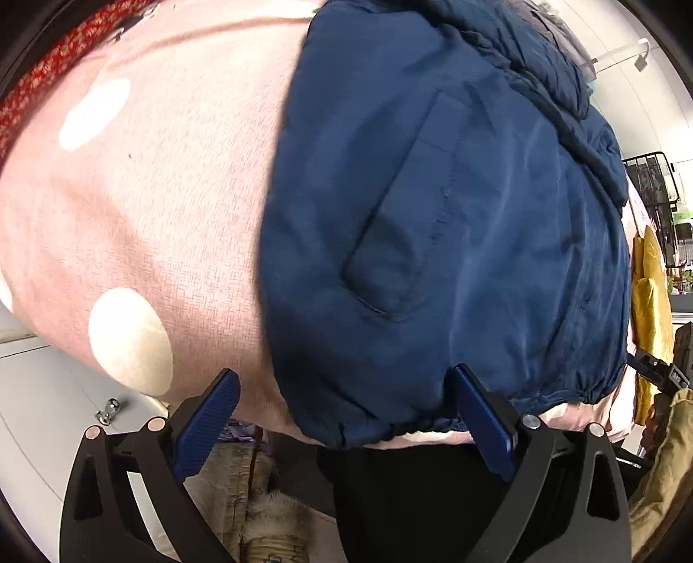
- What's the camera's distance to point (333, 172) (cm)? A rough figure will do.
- I'd say 10 centimeters.
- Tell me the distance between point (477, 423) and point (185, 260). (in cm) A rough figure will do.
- Looks like 13 centimeters.
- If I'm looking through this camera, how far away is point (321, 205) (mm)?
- Depth: 102 millimeters.
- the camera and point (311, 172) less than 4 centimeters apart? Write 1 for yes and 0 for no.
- 0
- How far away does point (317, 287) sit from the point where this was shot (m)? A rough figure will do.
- The depth is 0.10 meters.
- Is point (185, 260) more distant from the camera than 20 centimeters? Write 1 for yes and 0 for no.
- 0
